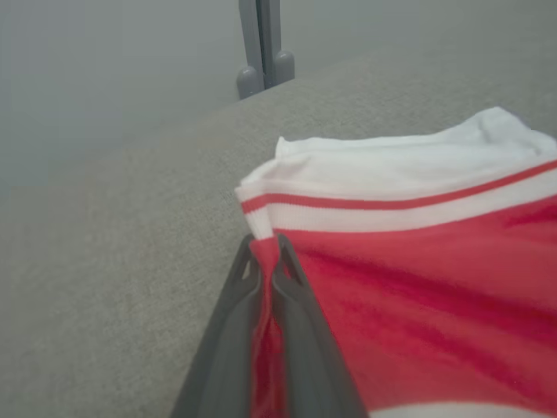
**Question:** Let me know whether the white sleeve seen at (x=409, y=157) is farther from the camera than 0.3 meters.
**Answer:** No

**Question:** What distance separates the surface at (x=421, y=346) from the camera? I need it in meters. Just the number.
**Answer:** 0.103

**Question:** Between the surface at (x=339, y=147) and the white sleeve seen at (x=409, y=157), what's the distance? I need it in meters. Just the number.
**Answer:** 0.038

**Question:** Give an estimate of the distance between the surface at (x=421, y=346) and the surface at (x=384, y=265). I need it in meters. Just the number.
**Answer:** 0.031

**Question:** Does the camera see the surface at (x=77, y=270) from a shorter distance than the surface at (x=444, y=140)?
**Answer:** Yes

